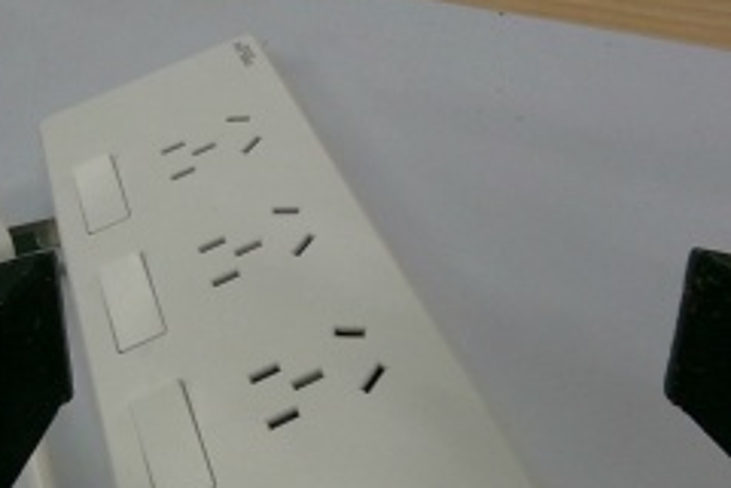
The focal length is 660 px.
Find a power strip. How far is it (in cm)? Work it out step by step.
Position in the image: (324, 480)
Edge pixels: (113, 487), (416, 298)
Size in the image = √((416 - 113)² + (487 - 298)²) = 357 px
Physical size ≈ 8.5 cm
Distance = focal length × physical size / size in the image = 660 × 8.5 / 357 = 15.7 cm
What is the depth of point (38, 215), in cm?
24.4
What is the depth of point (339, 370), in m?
0.160
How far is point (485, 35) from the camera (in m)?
0.257
